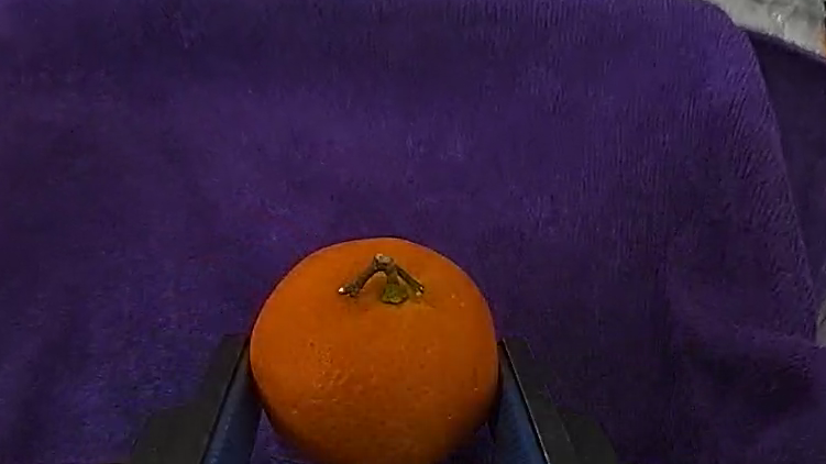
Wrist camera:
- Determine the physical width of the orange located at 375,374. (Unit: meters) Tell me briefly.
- The width across the orange located at 375,374 works out to 0.039 meters.
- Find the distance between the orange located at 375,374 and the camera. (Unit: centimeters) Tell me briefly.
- In this image, the depth of the orange located at 375,374 is roughly 9.4 centimeters.
